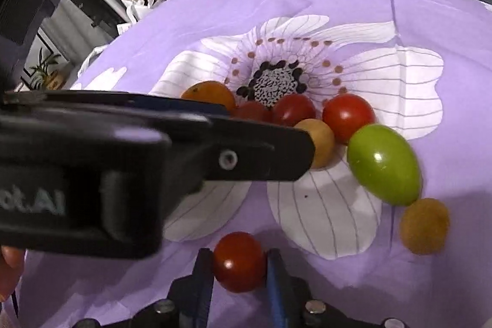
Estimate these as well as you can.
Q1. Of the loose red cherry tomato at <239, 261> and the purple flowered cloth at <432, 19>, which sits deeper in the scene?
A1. The purple flowered cloth.

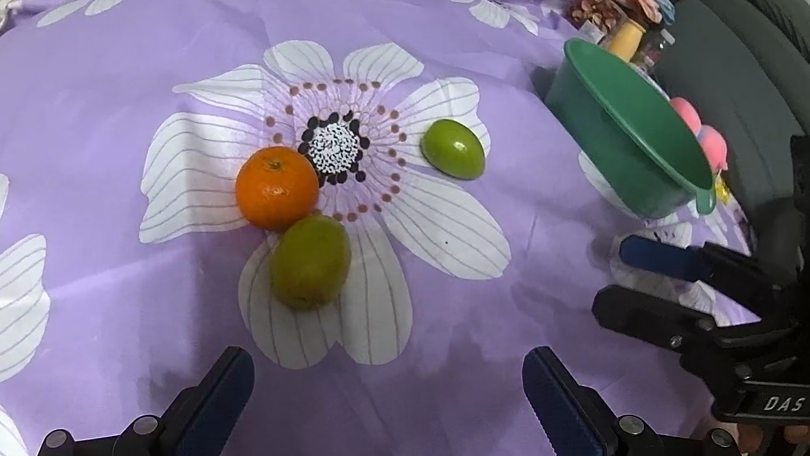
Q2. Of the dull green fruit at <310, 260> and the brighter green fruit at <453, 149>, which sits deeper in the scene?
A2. The brighter green fruit.

